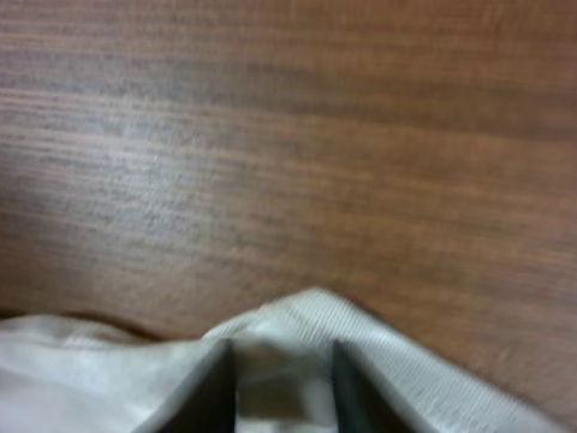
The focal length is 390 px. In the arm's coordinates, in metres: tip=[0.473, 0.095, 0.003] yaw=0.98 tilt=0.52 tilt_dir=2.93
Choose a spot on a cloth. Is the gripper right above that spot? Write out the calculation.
Cloth: pixel (34, 373)
Going straight down, the gripper lands at: (300, 346)
Error right in the image ≈ -0.086 m
Error up in the image ≈ -0.014 m
Image right, in the arm's axes = (cos(yaw), sin(yaw)) = (cos(0.98), sin(0.98)) = (0.557, 0.830)
Image up, in the arm's axes = (-sin(yaw), cos(yaw)) = (-0.830, 0.557)
Move = error right * image right + error up * image up = -0.086 * (0.557, 0.830) + (-0.014) * (-0.830, 0.557) = (-0.036, -0.079) m
Goal = tip + move = (0.473, 0.095) + (-0.036, -0.079) = (0.437, 0.016) m
Length of the move = sqrt((-0.036)^2 + (-0.079)^2) = 0.087 m
Lined up (within 0.02 m)? 0.087 >= 0.02, so no
